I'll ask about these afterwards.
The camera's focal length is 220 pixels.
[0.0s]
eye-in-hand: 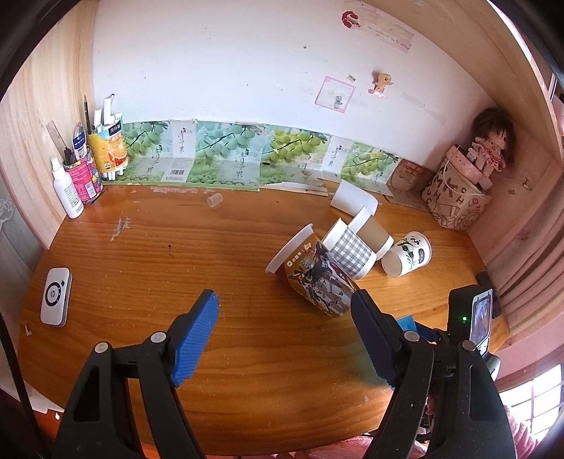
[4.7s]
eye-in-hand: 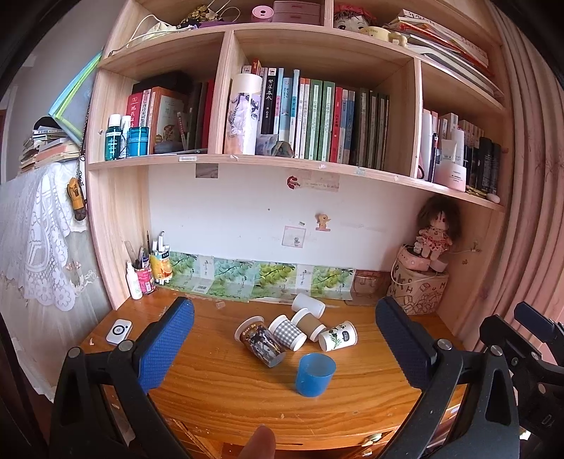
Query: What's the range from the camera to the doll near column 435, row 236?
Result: 59.5 centimetres
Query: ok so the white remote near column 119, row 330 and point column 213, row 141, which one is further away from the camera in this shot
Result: the white remote near column 119, row 330
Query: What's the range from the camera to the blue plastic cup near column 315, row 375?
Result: 33.5 centimetres
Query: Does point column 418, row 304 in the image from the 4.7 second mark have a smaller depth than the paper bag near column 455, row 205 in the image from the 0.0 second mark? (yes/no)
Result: no
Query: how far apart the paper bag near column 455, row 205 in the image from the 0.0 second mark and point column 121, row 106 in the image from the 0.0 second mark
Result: 87.9 centimetres
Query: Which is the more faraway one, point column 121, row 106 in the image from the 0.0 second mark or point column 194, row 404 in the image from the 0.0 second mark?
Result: point column 121, row 106 in the image from the 0.0 second mark
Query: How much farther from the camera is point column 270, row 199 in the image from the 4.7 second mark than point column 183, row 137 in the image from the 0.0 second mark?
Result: 27.1 centimetres
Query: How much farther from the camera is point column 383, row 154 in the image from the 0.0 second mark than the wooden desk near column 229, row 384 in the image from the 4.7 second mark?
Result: 10.7 centimetres
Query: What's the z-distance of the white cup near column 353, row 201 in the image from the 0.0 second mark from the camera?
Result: 40.2 centimetres
